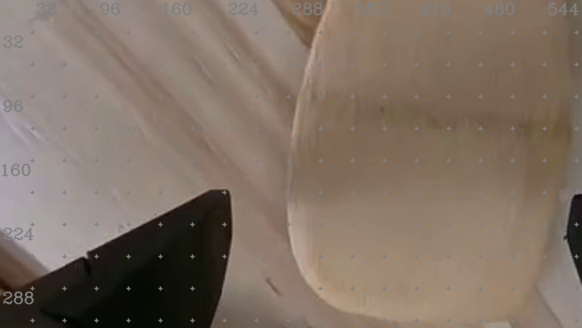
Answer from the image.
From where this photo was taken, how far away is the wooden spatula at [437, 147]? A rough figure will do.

It's 11cm away.

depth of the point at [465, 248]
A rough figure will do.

Maybe 12cm.

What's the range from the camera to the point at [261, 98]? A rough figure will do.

Its depth is about 12cm.

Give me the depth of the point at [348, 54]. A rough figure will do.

11cm or so.

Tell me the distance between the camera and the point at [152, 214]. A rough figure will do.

That's 13cm.

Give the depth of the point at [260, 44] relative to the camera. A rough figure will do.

About 11cm from the camera.

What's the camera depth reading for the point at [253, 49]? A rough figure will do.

That's 11cm.

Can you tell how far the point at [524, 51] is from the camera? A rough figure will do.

Approximately 10cm.

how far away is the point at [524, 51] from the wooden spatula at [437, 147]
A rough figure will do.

Just about 3cm.

